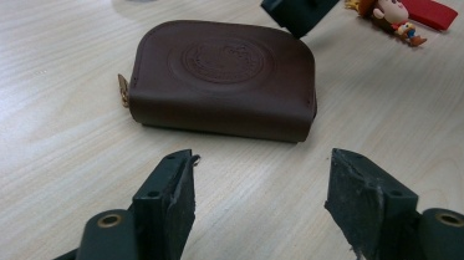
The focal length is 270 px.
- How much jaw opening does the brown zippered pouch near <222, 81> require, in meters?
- 0.102 meters.
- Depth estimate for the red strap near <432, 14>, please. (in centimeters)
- 27.5 centimeters.
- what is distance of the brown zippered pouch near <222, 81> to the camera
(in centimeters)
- 14.9 centimeters.
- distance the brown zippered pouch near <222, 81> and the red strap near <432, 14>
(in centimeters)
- 26.3 centimeters.
